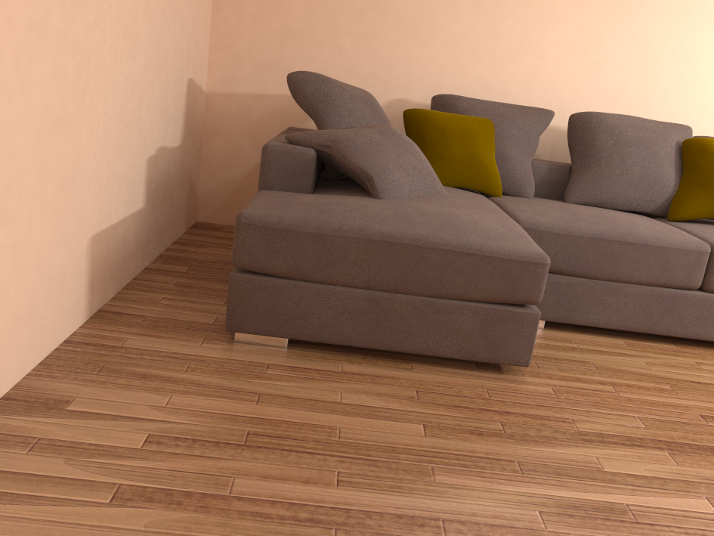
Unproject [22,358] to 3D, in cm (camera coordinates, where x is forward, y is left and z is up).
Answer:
(222, 111, -30)

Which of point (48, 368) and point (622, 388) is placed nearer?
point (48, 368)

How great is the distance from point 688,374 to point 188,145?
3074 millimetres

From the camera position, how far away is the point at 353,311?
2.70m

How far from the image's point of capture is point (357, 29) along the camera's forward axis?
439 cm

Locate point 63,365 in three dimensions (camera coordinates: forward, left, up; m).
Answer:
(2.37, 1.03, -0.34)

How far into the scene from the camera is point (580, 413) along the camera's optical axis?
8.35ft

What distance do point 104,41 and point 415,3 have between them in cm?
238

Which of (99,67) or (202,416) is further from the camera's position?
(99,67)

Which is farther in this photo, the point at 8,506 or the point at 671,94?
the point at 671,94

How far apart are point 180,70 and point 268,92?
841mm

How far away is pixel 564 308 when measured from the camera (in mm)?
3384

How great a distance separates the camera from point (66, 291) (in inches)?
99.6

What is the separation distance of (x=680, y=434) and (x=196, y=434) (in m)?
1.74

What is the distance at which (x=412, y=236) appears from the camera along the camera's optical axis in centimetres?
263

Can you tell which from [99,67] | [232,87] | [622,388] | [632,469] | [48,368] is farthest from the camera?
[232,87]

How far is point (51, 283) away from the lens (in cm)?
238

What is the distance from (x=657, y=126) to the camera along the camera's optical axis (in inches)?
161

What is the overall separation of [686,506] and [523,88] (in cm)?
314

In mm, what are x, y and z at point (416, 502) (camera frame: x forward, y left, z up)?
(1863, -165, -648)

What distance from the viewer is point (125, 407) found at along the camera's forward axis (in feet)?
7.04

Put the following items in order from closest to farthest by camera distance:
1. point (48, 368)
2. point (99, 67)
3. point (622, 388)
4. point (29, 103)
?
point (29, 103) → point (48, 368) → point (99, 67) → point (622, 388)

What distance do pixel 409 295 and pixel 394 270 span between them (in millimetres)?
127
